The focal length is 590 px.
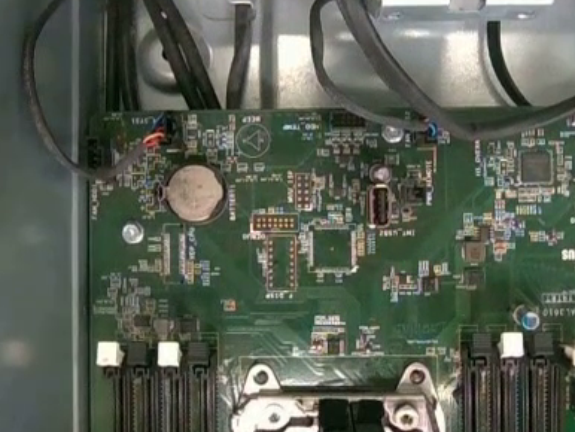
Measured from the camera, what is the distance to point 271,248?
0.705 ft

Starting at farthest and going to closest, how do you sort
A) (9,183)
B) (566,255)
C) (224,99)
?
(224,99) → (566,255) → (9,183)

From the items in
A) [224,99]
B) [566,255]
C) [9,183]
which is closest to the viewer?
[9,183]

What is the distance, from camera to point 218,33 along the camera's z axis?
23.3cm

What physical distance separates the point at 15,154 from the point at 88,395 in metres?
0.095

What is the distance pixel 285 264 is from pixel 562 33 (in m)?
0.139

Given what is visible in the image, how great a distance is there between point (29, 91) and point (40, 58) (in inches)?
0.64

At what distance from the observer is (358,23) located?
0.482 feet

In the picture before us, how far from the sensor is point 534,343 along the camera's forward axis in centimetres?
19.3

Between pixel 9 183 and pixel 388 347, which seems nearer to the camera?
pixel 9 183

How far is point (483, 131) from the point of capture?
0.643 ft

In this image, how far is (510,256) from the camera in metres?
0.209

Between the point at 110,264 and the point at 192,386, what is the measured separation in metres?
0.053

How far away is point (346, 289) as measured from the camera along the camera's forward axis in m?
0.213

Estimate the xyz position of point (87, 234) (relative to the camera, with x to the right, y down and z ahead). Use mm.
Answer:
(-73, 7, 219)

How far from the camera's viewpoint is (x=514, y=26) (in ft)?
0.725

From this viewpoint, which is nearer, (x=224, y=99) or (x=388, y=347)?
(x=388, y=347)

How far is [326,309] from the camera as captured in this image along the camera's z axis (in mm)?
214

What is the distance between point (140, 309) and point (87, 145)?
0.062 meters

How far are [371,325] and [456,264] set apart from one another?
0.038 metres

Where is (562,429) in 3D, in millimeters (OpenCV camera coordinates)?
(95, 74, 202)

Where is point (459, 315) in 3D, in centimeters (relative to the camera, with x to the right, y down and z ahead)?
(6.2, 3.6, 21.1)
